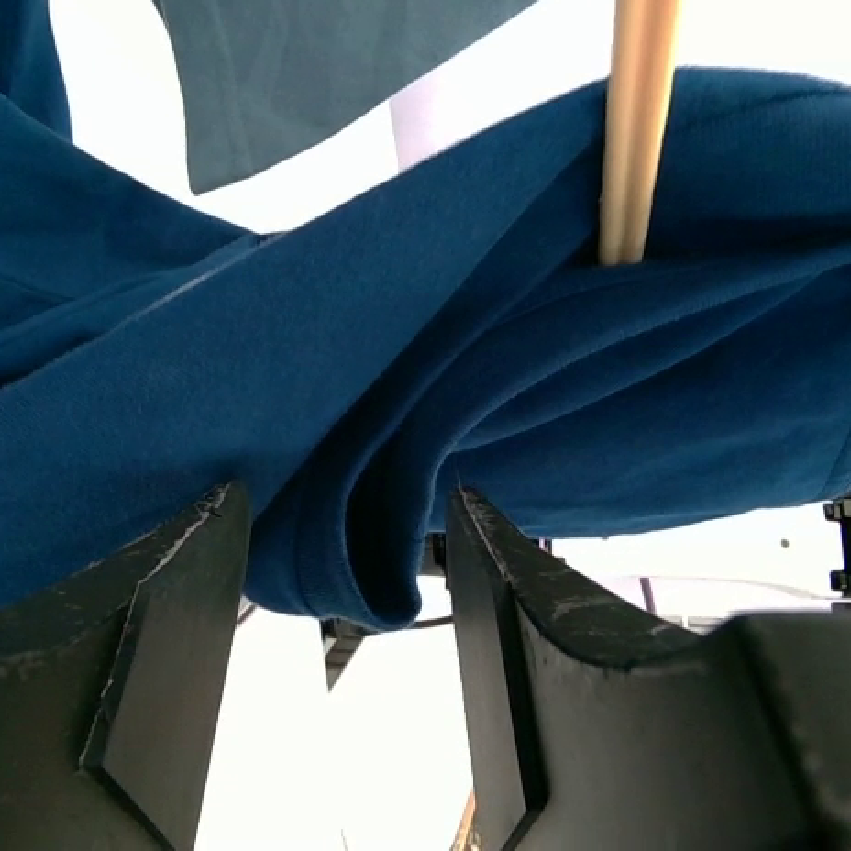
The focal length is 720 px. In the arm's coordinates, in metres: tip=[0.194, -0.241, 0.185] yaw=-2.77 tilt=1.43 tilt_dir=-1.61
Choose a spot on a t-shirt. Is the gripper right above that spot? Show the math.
T-shirt: pixel (138, 354)
Where the gripper would land: (314, 500)
Error right in the picture ≈ -0.043 m
Error up in the picture ≈ 0.020 m
Picture right, in the arm's axes = (cos(yaw), sin(yaw)) = (cos(-2.77), sin(-2.77)) = (-0.932, -0.363)
Picture up, in the arm's axes = (-sin(yaw), cos(yaw)) = (0.363, -0.932)
Move = error right × picture right + error up × picture up = -0.043 × (-0.932, -0.363) + 0.020 × (0.363, -0.932) = (0.047, -0.003) m
New position = tip + move = (0.194, -0.241) + (0.047, -0.003) = (0.241, -0.244) m
Distance to move = √(0.047² + (-0.003)²) = 0.047 m
Lined up (within 0.02 m)? 0.047 ≥ 0.02, so no
